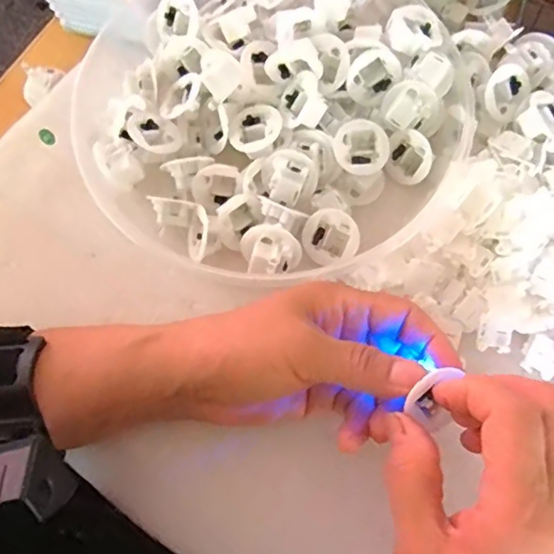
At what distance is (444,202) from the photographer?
31.4 cm

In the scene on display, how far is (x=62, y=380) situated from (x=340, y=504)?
155mm

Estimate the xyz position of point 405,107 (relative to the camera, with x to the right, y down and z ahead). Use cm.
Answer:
(7.5, -9.8, 33.0)

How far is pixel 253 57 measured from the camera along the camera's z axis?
34.4 centimetres

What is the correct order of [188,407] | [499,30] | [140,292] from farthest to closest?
[499,30] > [140,292] > [188,407]

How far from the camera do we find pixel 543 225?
0.31 meters

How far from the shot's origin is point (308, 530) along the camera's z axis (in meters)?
0.29

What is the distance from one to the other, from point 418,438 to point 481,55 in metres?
0.26

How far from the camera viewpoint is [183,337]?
261 millimetres

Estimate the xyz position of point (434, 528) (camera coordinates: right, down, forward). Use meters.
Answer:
(0.060, 0.096, 0.208)

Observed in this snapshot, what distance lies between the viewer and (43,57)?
0.42 meters

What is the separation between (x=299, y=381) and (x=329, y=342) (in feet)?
0.07

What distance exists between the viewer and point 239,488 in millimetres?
295

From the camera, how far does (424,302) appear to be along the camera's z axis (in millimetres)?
310

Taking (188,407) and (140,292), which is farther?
(140,292)

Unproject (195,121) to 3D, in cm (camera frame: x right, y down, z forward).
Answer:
(-5.1, -9.7, 35.7)

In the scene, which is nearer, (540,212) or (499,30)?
(540,212)

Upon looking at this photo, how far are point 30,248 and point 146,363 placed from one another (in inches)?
5.24

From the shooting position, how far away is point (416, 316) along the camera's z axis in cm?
26.9

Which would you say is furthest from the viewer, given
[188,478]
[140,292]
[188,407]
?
[140,292]

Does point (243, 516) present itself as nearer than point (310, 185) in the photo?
Yes

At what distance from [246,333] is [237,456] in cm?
8.5

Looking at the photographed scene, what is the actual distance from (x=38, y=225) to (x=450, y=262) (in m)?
0.25
